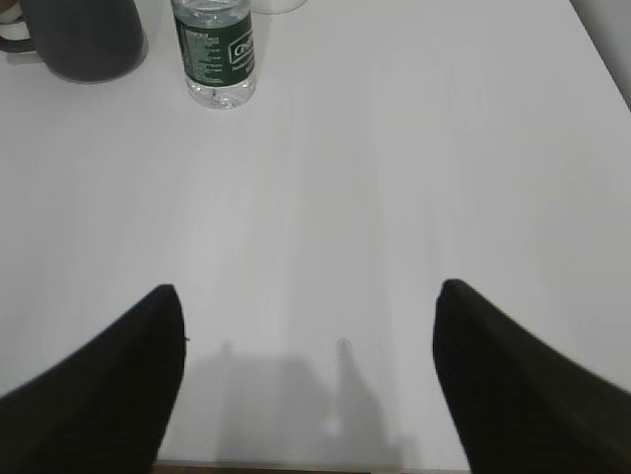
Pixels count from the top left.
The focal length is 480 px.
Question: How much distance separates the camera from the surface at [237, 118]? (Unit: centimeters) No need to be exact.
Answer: 40 cm

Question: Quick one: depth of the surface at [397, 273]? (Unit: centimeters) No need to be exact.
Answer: 32 cm

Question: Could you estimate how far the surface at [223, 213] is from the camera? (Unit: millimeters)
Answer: 340 mm

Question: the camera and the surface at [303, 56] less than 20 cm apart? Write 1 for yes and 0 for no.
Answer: 0

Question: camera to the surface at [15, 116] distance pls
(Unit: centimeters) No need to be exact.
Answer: 39 cm

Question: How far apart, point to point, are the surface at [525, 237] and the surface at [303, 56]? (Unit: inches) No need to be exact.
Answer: 10 in

